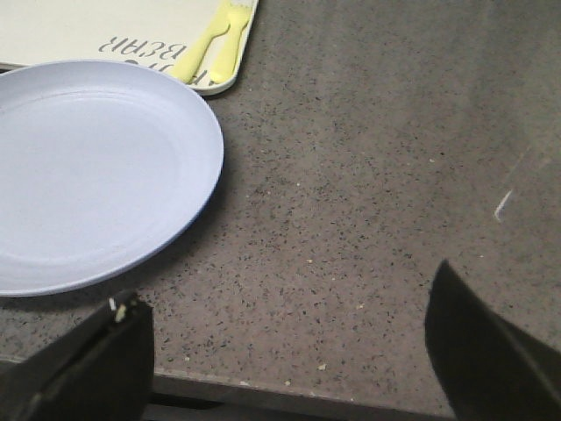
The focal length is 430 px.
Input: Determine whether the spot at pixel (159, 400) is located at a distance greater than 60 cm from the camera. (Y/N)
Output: N.
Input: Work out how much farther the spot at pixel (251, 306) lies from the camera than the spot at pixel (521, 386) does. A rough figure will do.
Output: 20 cm.
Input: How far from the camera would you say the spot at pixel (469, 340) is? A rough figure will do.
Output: 9 cm.
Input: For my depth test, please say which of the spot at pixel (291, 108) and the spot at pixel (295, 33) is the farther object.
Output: The spot at pixel (295, 33).
